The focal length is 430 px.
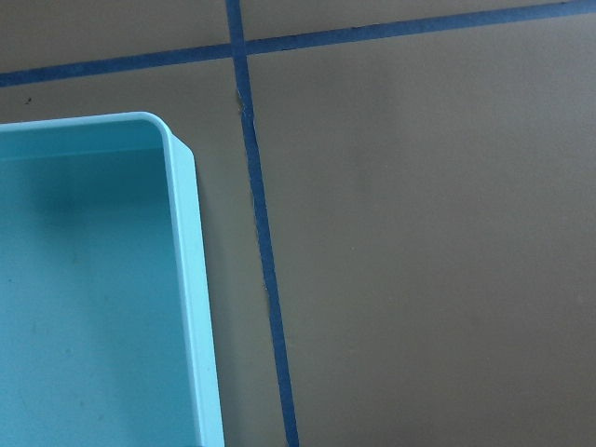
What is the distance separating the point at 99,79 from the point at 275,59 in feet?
0.44

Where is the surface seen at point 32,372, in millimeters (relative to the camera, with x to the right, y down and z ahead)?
(-214, 121, 344)

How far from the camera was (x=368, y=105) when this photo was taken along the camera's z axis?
1.099ft

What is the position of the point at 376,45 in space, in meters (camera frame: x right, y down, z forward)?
(0.060, -0.136, 0.331)

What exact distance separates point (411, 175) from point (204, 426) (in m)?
0.23

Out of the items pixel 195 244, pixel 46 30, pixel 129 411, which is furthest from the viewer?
pixel 129 411

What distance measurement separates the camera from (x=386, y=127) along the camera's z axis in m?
0.34

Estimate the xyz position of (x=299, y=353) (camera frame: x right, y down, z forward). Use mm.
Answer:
(0, 108, 353)

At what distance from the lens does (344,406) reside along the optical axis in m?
0.36

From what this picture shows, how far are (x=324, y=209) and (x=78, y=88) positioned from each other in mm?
210

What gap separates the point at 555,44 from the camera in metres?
0.33

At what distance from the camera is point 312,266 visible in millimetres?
346

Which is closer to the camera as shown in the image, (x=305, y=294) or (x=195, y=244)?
(x=195, y=244)

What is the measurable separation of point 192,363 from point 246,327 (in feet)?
0.35

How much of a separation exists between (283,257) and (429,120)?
0.16 m

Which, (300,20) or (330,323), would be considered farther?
(330,323)

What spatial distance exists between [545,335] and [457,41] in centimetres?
25.0

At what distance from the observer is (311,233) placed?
0.34 m

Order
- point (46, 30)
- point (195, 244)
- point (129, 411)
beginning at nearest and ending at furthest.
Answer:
point (195, 244) → point (46, 30) → point (129, 411)

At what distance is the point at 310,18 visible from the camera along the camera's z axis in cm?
32.7

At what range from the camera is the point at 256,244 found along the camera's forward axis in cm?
34.3

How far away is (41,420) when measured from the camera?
34.8cm
